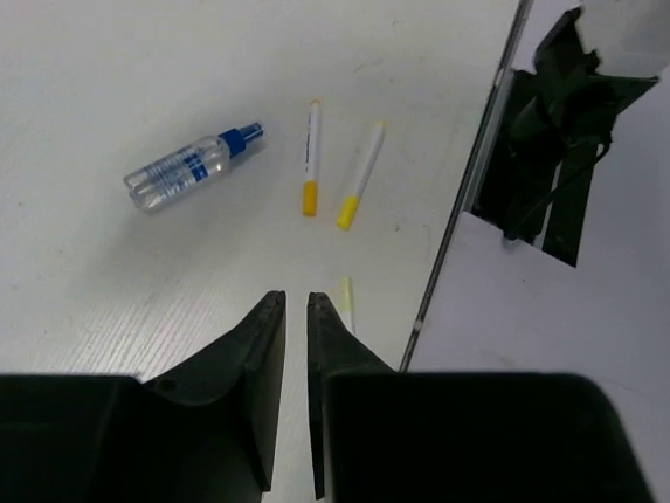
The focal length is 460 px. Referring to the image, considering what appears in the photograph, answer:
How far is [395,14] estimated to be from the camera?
529mm

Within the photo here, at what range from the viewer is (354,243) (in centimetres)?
41.6

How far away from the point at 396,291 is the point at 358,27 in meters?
0.304

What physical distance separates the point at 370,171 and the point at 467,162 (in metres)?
0.107

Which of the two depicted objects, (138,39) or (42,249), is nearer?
(42,249)

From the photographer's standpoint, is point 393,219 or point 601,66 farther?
point 393,219

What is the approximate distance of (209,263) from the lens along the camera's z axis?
381mm

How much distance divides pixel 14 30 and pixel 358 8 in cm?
35.3

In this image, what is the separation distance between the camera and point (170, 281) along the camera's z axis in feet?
1.208

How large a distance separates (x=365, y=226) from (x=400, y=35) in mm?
244

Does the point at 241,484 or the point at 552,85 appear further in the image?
the point at 552,85

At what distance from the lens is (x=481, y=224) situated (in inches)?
17.76

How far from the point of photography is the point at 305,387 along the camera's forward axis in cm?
36.3

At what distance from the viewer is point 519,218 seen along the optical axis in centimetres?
45.3

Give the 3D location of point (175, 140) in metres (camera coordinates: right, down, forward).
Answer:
(-0.146, -0.101, 0.414)

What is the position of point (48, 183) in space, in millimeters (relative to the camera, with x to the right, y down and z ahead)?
(-243, -58, 375)

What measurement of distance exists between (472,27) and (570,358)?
0.387 metres

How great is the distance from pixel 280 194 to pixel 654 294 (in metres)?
0.382

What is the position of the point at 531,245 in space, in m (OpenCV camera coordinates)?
(0.191, -0.006, 0.456)

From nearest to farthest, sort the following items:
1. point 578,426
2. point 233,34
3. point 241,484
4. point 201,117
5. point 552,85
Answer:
point 578,426, point 241,484, point 552,85, point 201,117, point 233,34

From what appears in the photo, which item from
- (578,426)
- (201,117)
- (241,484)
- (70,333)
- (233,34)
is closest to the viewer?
(578,426)

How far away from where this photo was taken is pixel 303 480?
339 millimetres

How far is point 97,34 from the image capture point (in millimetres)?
436
